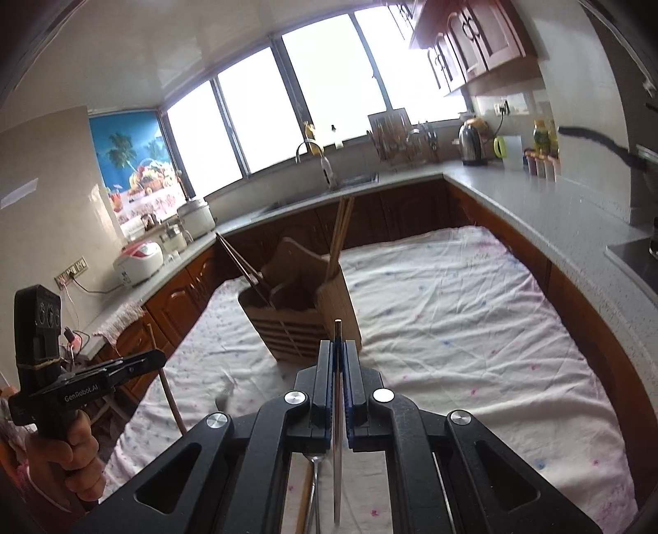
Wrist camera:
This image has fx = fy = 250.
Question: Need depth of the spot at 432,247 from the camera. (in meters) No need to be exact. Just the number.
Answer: 0.54

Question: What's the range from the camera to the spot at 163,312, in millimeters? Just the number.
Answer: 1085

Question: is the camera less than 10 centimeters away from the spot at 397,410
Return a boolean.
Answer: true

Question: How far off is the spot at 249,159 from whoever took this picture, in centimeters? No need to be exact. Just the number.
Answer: 181

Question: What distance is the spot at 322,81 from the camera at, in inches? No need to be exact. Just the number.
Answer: 55

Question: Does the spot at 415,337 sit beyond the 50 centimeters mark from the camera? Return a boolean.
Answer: false

